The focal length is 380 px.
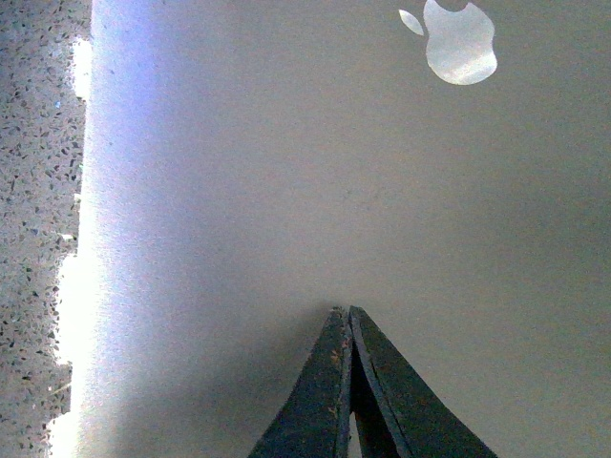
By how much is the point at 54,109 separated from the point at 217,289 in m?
0.069

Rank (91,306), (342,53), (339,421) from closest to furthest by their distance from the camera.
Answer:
(339,421), (91,306), (342,53)

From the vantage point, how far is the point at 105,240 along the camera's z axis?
93 millimetres

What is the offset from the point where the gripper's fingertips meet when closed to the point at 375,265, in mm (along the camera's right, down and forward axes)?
(12, -13, 10)

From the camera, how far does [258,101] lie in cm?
10.5

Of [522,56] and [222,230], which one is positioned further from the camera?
[522,56]

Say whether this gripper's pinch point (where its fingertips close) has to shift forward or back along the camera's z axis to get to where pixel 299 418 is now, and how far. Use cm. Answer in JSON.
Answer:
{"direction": "back", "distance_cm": 3.8}

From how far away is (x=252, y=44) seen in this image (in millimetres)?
105

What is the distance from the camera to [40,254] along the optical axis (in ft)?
0.326

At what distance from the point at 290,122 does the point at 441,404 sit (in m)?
0.080

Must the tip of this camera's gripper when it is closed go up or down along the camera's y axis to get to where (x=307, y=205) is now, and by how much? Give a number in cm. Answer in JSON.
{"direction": "up", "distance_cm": 3.0}

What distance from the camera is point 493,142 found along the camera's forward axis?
0.124m

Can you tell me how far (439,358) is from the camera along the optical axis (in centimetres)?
11.2

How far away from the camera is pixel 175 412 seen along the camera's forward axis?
0.300 ft

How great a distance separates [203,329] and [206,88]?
0.064 metres

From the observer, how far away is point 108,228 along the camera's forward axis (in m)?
0.094

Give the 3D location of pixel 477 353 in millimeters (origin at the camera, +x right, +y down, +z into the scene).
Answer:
(52, 37, 115)

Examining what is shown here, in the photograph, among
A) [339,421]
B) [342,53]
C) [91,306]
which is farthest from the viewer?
[342,53]

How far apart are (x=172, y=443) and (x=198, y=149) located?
0.240 feet

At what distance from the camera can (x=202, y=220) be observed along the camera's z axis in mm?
101

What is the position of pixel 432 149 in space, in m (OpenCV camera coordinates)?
(0.040, -0.027, 0.119)

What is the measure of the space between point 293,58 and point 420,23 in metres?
0.048

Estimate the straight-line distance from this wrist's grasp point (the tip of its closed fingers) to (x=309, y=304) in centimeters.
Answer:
0.8

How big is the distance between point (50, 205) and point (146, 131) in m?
0.033

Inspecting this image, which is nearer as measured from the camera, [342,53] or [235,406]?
[235,406]

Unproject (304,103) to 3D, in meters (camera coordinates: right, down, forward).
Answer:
(-0.001, -0.038, 0.110)

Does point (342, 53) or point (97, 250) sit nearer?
point (97, 250)
